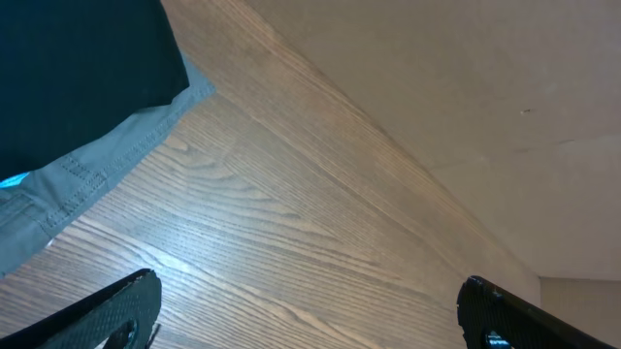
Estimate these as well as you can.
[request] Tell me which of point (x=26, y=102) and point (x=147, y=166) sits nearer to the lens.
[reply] Point (x=26, y=102).
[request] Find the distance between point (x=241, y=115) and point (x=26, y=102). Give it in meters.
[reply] 0.258 m.
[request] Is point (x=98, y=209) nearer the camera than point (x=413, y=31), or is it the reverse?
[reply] Point (x=98, y=209).
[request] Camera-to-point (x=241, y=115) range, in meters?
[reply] 0.439 m.
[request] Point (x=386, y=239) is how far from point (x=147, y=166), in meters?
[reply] 0.417 m.
